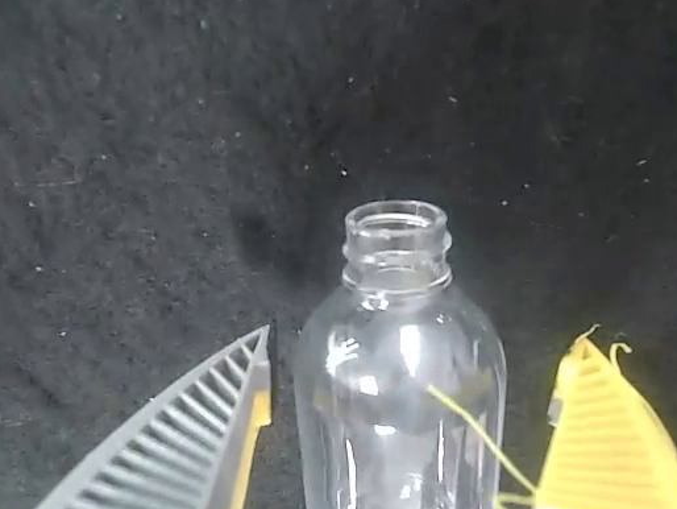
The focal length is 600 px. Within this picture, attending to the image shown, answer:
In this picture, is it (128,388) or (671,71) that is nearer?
(671,71)

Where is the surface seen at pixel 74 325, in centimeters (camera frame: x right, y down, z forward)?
(-6.8, 1.8, 15.4)

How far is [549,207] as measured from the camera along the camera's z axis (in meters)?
0.126

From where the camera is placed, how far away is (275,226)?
135 mm

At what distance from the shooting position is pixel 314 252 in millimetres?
136

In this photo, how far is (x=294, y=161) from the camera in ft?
0.424

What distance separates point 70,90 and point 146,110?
17 millimetres

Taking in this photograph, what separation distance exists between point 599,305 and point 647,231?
19 mm

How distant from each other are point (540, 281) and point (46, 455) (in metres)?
0.145

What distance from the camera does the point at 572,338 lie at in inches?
5.38

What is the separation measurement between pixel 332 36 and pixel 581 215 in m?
0.063

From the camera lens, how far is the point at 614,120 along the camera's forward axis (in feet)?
0.387

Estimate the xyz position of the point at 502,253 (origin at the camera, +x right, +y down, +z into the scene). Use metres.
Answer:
(0.036, 0.000, 0.131)

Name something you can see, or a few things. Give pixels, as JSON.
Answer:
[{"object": "clear uncapped bottle", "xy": [399, 401]}]

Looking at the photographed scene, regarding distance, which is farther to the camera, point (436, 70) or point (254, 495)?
point (254, 495)

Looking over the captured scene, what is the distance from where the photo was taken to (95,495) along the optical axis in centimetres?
8.4

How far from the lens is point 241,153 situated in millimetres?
130
